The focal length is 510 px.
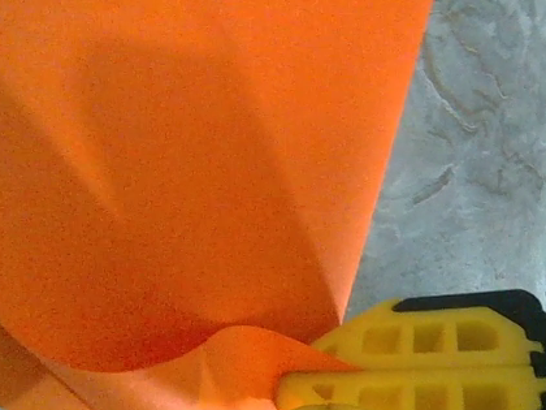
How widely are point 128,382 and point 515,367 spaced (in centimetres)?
8.4

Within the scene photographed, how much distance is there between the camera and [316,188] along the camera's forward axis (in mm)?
128

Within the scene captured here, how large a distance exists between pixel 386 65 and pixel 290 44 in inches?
1.35

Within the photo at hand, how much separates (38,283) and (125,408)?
1.22 inches

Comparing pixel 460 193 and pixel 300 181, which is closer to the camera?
pixel 300 181

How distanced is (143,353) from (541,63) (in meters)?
0.191

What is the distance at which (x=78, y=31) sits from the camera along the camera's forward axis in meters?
0.083

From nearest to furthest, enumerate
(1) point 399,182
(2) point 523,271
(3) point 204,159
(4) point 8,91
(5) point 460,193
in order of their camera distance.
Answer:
1. (4) point 8,91
2. (3) point 204,159
3. (1) point 399,182
4. (5) point 460,193
5. (2) point 523,271

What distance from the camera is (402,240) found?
6.43 inches

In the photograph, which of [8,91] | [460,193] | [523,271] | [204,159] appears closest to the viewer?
[8,91]

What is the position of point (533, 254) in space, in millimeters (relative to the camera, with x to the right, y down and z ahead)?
(139, 26, 259)

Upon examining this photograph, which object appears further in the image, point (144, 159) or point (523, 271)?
point (523, 271)

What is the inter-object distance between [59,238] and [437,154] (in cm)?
12.0

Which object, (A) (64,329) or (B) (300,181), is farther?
(B) (300,181)

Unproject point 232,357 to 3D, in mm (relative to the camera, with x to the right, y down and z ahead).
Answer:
(-9, 35, 118)

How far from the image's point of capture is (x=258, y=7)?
0.104m

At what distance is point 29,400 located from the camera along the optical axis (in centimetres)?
9.0

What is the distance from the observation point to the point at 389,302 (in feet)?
0.462

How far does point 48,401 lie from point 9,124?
4.9cm

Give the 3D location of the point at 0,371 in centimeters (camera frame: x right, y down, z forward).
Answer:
(-4.5, 2.8, 8.6)

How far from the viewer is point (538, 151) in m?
0.227

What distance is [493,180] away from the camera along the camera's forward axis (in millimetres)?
200

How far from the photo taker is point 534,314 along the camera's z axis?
0.402 ft
